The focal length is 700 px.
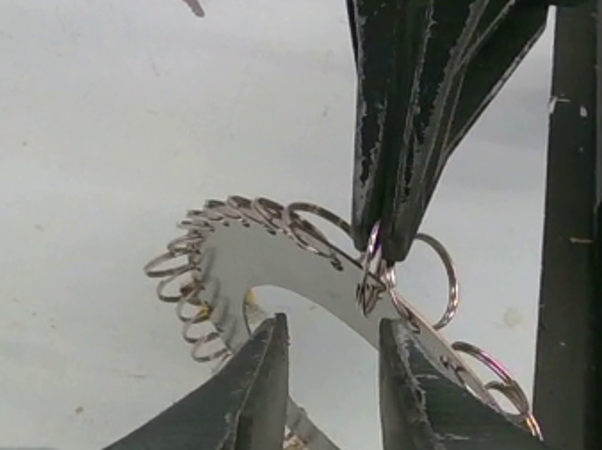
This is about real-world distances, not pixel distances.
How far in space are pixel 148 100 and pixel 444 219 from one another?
0.782 feet

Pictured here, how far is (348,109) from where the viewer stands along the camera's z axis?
0.522m

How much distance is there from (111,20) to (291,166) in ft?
0.724

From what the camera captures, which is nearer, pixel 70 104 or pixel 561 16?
pixel 70 104

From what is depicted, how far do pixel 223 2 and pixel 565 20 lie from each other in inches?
11.46

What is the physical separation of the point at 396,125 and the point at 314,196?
32.7cm

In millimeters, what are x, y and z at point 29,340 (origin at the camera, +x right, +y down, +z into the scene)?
(-159, 68, 413)

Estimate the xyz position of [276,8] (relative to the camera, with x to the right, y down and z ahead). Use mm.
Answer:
(-20, -183, 595)

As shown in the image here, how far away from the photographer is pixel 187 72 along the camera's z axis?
1.803 ft

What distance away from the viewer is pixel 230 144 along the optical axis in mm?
501

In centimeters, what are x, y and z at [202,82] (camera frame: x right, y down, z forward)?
(-7.5, -10.9, 54.2)

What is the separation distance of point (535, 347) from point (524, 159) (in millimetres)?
151

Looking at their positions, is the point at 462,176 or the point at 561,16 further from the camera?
the point at 561,16

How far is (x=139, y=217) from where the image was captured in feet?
1.523

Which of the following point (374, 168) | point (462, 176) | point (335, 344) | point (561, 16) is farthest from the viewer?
point (561, 16)

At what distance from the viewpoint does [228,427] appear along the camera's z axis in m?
0.088

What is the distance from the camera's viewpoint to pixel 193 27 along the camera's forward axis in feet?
1.905

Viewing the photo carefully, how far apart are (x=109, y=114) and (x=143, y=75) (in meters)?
0.046

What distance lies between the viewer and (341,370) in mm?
394

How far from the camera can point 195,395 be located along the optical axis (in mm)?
102

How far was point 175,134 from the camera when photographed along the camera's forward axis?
1.673ft

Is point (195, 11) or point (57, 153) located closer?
point (57, 153)

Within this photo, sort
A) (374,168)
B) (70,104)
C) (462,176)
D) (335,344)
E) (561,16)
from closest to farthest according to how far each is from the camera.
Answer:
(374,168), (335,344), (462,176), (70,104), (561,16)
